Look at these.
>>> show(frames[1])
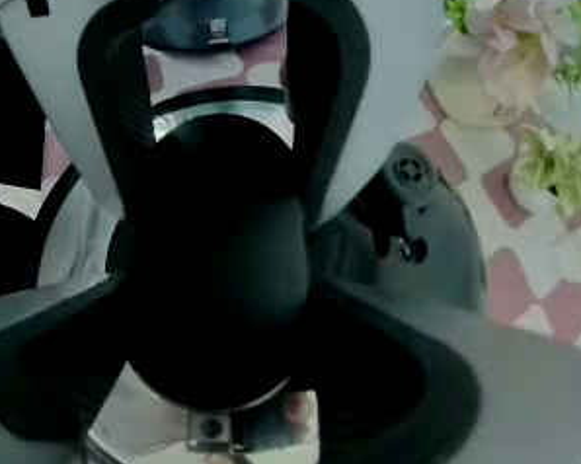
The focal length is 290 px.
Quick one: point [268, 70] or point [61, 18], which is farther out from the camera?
point [268, 70]
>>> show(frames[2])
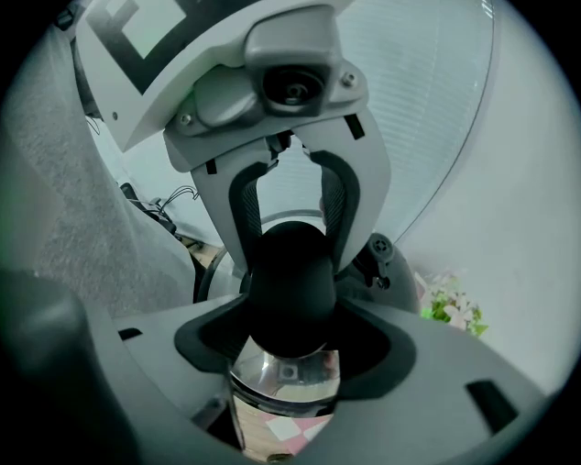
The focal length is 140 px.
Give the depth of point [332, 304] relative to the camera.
3.0in
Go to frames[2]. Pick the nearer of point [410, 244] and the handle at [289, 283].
the handle at [289, 283]
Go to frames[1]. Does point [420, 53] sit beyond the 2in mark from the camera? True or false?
true
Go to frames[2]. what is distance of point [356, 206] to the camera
3.4in
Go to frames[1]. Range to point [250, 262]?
3.4in
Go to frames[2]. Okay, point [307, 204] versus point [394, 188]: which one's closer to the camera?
point [394, 188]
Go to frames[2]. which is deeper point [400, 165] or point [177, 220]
point [177, 220]
